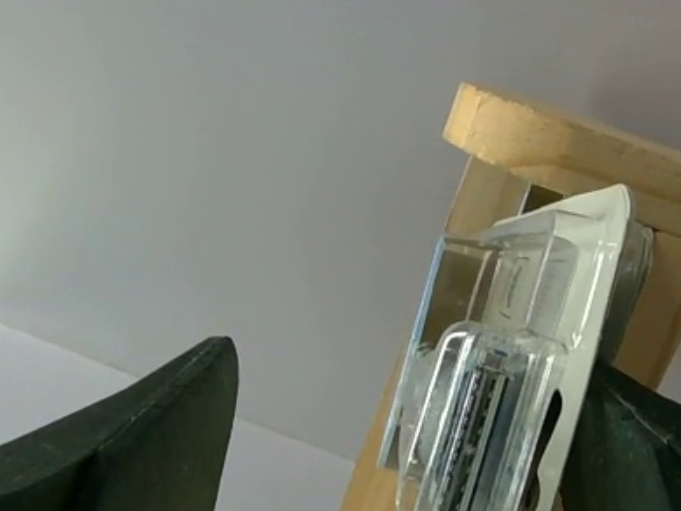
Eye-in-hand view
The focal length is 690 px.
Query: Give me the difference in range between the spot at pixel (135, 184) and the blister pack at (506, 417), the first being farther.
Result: 39.3 cm.
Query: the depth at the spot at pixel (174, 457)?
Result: 11.2 cm.
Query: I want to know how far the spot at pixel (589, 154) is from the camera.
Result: 14.1 cm.
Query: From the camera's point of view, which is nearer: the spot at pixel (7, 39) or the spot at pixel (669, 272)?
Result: The spot at pixel (669, 272).
